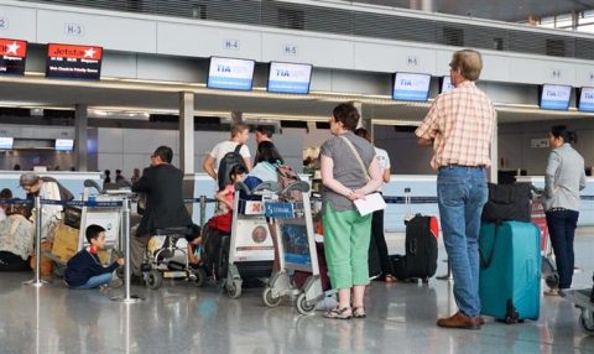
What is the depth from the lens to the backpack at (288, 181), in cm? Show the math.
Edges: (286, 164), (292, 201)
Physical span parallel to the image plane ≈ 30.3 cm
Span in the image = sqrt((292 - 286)^2 + (201 - 164)^2) = 37 px
Focal length ≈ 870 px
Depth = focal length * physical span / span in the image = 870 * 30.3 / 37 = 712.5 cm
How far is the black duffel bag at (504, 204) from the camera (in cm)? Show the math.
Edges: (483, 208), (531, 208)
Physical span parallel to the image plane ≈ 32.3 cm
Span in the image = 531 - 483 = 48 px
Depth = focal length * physical span / span in the image = 870 * 32.3 / 48 = 585.4 cm
